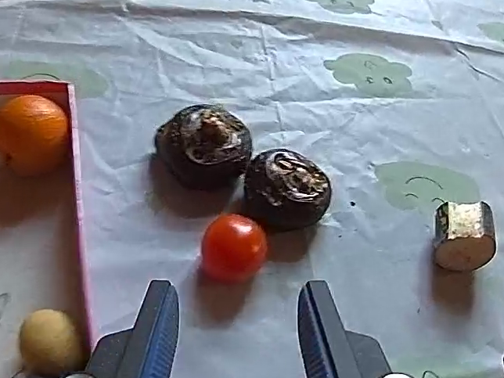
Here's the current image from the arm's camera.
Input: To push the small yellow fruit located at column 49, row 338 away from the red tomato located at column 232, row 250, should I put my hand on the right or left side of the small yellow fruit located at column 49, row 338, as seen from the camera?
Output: right
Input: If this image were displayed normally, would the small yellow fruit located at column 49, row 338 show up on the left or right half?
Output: left
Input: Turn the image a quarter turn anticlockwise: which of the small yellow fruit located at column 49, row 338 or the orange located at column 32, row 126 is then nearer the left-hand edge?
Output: the orange
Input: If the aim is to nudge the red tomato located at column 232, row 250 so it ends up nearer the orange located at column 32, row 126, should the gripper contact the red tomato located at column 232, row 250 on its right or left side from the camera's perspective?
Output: right
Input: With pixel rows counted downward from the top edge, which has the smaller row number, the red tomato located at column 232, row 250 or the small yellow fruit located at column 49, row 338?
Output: the red tomato
